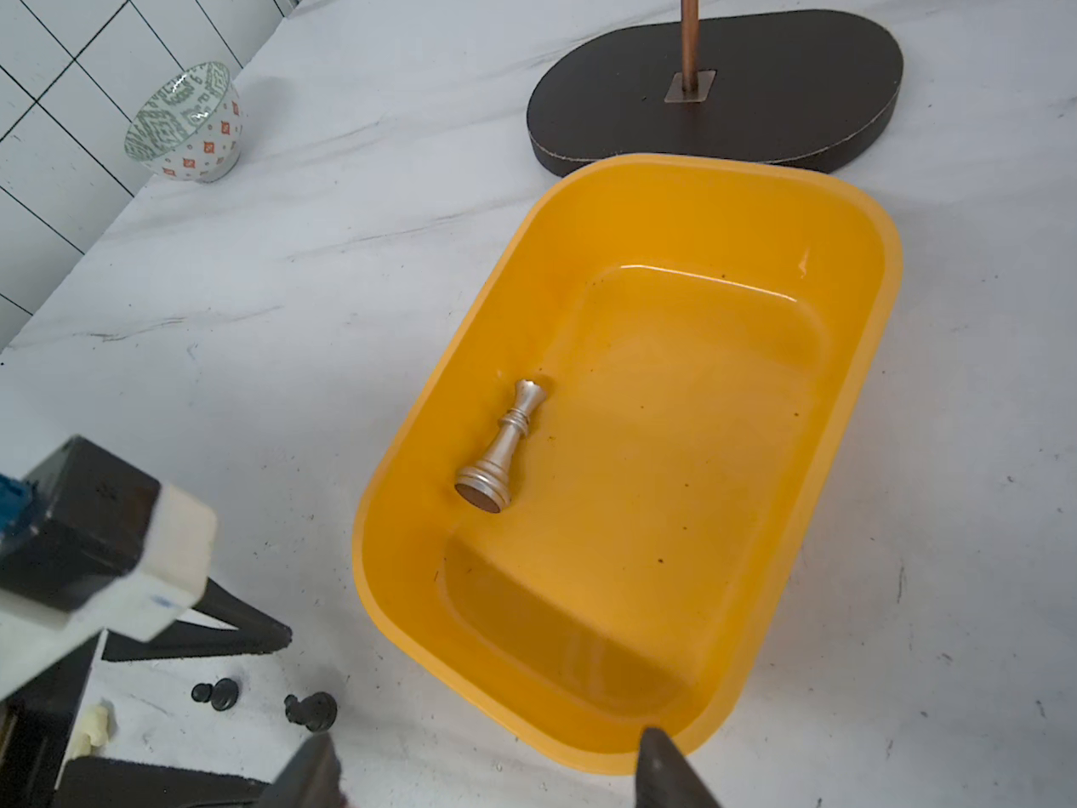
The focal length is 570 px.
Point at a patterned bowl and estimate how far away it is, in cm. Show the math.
Pixel: (200, 153)
Edge pixels: (163, 175), (227, 68)
Apparent size = sqrt((227 - 163)^2 + (175 - 68)^2) = 125 px
Real size: about 12.0 cm
Depth = focal length * real size / apparent size = 570 * 12.0 / 125 = 54.7 cm
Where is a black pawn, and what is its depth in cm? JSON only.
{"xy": [313, 713], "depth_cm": 28.2}
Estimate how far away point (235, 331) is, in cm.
44.7
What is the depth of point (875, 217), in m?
0.225
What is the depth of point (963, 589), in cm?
22.1
